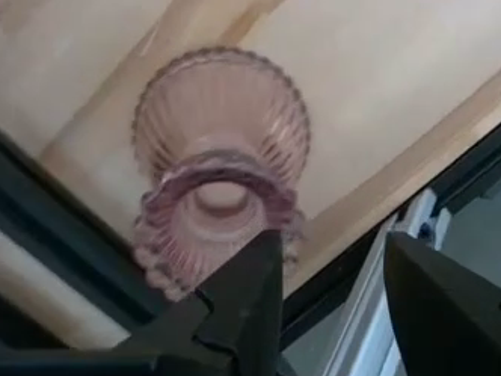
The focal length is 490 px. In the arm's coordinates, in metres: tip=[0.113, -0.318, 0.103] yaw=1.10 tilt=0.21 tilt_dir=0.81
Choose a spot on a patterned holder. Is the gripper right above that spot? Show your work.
Patterned holder: pixel (221, 124)
Going straight down, the gripper lands at: (267, 113)
Error right in the image: about -0.019 m
Error up in the image: about -0.004 m
Image right, in the arm's axes = (cos(yaw), sin(yaw)) = (cos(1.10), sin(1.10)) = (0.454, 0.891)
Image up, in the arm's axes = (-sin(yaw), cos(yaw)) = (-0.891, 0.454)
Move = error right * image right + error up * image up = -0.019 * (0.454, 0.891) + (-0.004) * (-0.891, 0.454) = (-0.005, -0.019) m
Target = tip + move = (0.113, -0.318) + (-0.005, -0.019) = (0.108, -0.337) m
Length of the move = sqrt((-0.005)^2 + (-0.019)^2) = 0.01965 m
Lined up (within 0.02 m)? 0.01965 < 0.02, so yes
